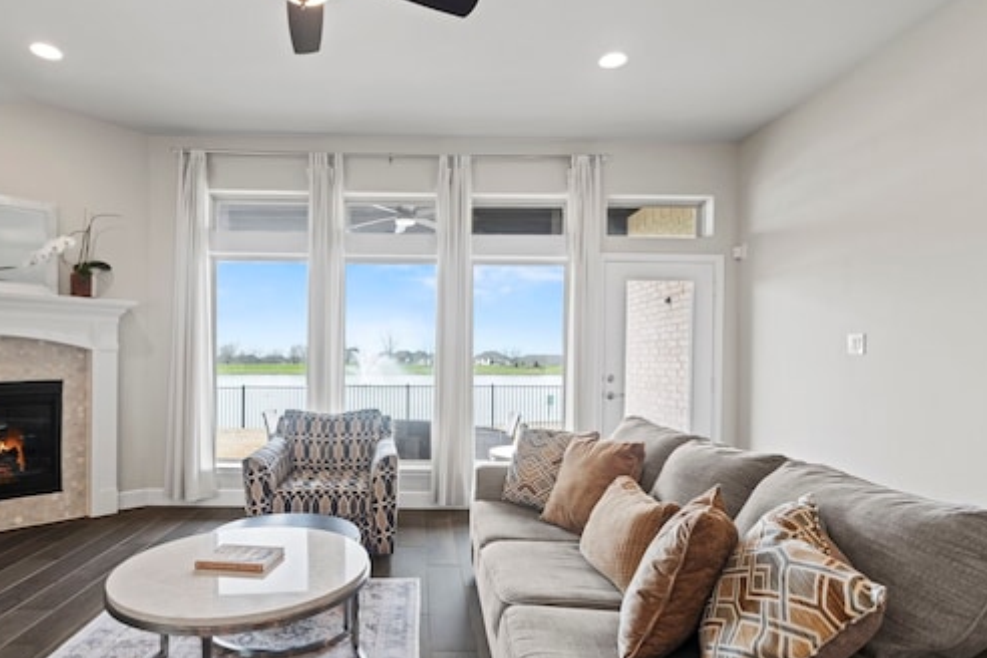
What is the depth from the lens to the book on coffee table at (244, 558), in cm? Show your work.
Edge pixels: (197, 559), (280, 563)
Actual size across the line of sight ~ 29.7 cm
Apparent size = sqrt((280 - 197)**2 + (563 - 559)**2) = 83 px
Focal length ~ 570 px
Distance from the camera = focal length * actual size / apparent size = 570 * 29.7 / 83 = 204.0 cm
